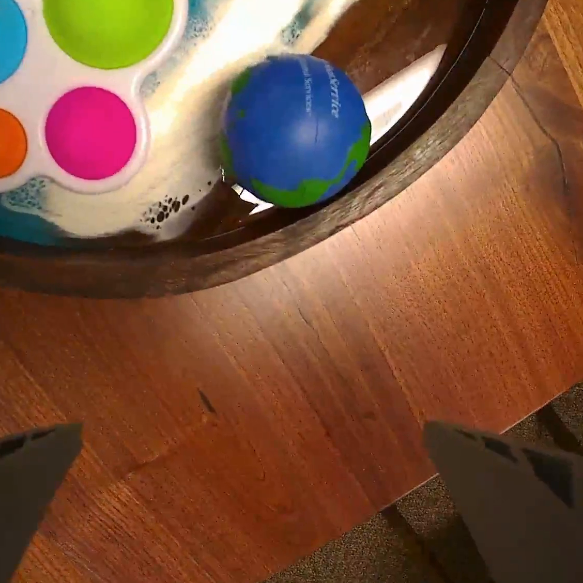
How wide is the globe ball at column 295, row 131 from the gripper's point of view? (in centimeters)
5.9 cm

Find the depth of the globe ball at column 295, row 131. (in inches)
7.4 in

